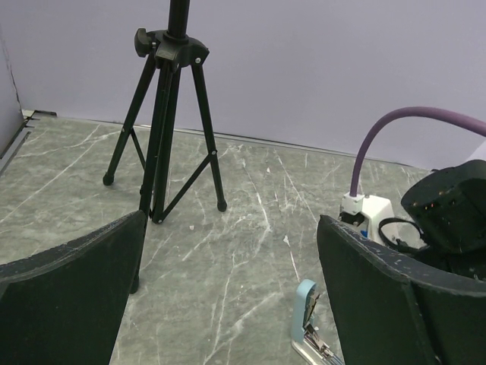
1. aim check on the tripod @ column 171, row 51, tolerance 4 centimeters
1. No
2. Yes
1
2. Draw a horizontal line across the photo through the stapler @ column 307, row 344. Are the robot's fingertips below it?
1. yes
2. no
2
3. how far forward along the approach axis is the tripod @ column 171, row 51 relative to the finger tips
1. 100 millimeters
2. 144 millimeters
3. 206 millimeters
3
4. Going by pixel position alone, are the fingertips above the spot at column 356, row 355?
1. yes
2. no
1
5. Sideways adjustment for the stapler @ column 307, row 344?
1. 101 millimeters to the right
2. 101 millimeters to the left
1
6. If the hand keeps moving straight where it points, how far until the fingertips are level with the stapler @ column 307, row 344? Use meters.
0.013 meters
